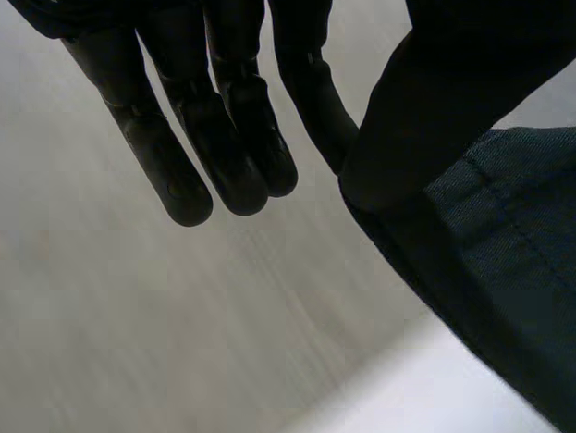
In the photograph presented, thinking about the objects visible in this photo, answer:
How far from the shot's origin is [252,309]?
1.751 feet

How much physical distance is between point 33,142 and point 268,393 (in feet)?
1.551

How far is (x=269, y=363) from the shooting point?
0.530 meters

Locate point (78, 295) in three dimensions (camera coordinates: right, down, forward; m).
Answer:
(-0.272, 0.102, 0.465)

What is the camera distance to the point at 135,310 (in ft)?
1.586

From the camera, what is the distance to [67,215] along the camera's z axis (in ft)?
1.554

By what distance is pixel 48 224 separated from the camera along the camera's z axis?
0.466 m

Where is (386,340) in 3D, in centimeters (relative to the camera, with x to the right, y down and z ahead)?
(16.1, 20.3, 59.3)

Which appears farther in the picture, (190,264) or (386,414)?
(190,264)

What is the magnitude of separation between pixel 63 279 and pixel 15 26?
34.9cm

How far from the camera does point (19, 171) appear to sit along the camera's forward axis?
1.521 ft

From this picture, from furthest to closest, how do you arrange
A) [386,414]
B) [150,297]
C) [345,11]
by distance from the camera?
[345,11]
[150,297]
[386,414]

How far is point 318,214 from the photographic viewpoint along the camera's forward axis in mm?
588

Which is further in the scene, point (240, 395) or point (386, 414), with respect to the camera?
point (240, 395)

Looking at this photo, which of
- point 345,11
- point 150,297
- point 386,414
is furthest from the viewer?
point 345,11

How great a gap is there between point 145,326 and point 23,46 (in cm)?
41.2

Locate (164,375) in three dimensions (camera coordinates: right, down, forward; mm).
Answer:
(-167, 213, 483)

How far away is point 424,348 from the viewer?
1.652 feet

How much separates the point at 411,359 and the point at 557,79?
743 millimetres

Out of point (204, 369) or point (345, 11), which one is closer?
point (204, 369)

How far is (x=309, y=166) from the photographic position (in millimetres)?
596

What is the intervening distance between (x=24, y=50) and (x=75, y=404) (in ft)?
1.543

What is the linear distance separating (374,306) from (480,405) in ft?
0.807
